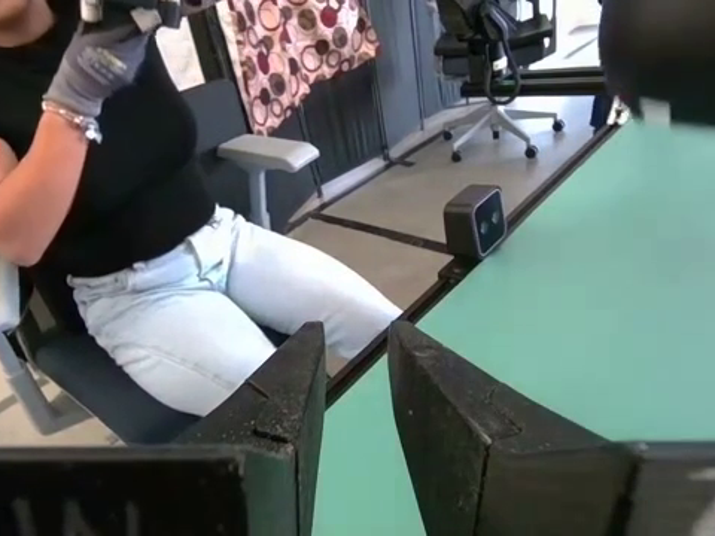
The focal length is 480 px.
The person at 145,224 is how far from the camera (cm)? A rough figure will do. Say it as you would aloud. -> sixty-nine centimetres
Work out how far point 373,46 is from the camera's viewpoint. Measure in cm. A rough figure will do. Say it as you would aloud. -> two hundred forty-five centimetres
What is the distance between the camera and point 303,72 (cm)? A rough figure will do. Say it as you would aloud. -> two hundred twenty centimetres
